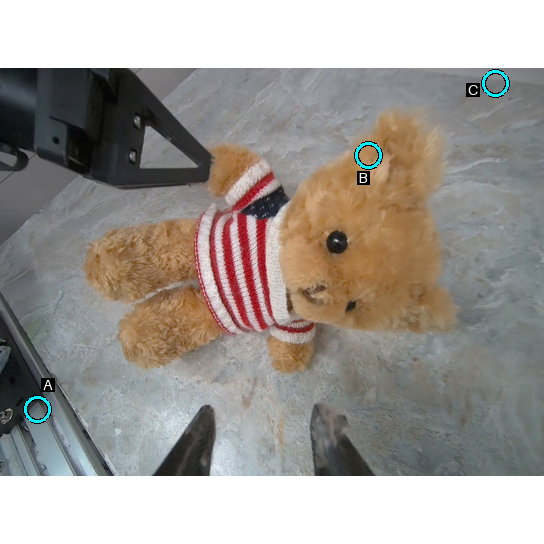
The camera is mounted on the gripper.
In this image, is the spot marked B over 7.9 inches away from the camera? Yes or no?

no

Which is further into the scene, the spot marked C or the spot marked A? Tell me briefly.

The spot marked C is further.

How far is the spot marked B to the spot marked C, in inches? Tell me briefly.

Roughly 17.6 inches.

